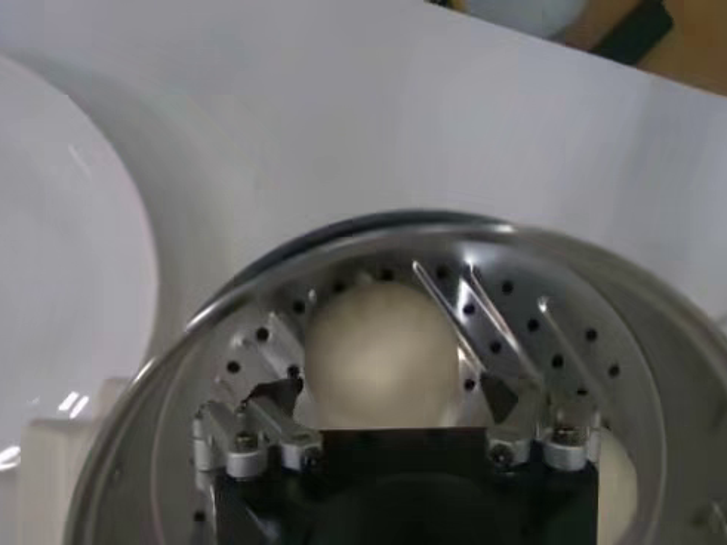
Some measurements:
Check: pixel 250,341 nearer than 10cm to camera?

no

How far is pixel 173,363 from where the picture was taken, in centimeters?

I'd estimate 17.9cm.

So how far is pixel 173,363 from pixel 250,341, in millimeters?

It's about 70mm.

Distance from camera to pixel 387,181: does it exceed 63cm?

no

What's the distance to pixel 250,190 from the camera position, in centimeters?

Estimated at 38.2cm.

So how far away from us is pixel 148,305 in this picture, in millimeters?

About 367mm.

